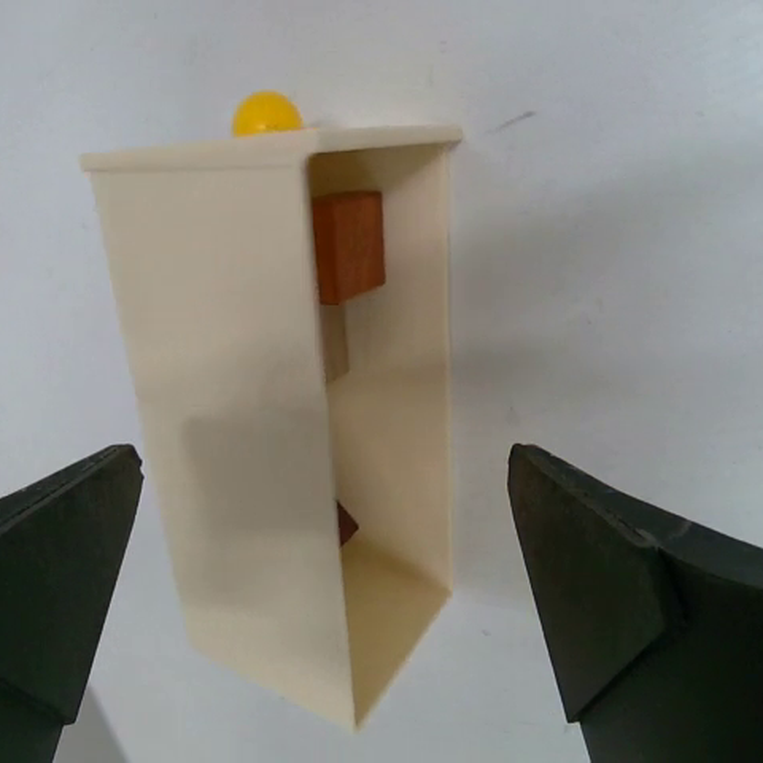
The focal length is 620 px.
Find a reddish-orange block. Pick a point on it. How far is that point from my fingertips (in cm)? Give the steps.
Where the fingertips would meet: at (318, 458), depth ≈ 14.9 cm
Reddish-orange block: at (347, 218), depth ≈ 17.7 cm
Forward = object depth − fingertip depth = 17.7 − 14.9 = 2.8 cm
Right of the fingertips ≈ 0.7 cm
Down from the fingertips ≈ -6.5 cm
Distance = √(forward² + right² + down²) = √(2.8² + 0.7² + (-6.5)²) = 7.1 cm
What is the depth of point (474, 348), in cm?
19.9
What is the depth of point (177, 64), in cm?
22.4
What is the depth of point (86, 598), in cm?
12.2
